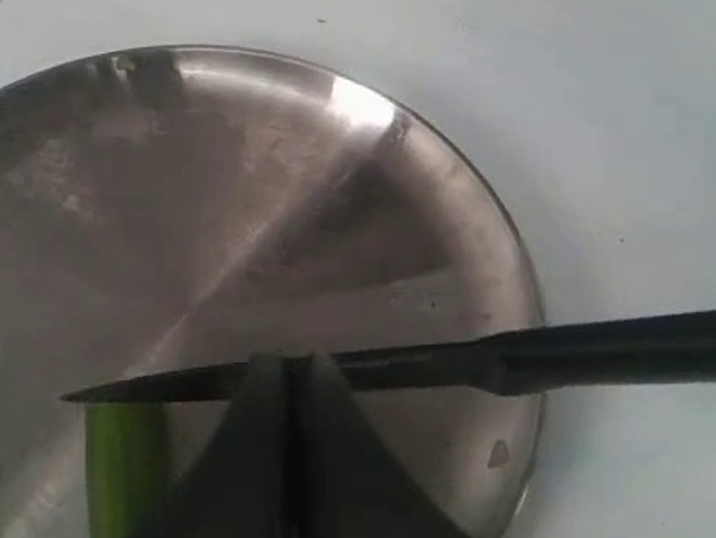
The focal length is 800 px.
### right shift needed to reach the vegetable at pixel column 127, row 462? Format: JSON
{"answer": false}

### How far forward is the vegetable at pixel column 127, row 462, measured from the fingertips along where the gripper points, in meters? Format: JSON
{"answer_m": 0.102}

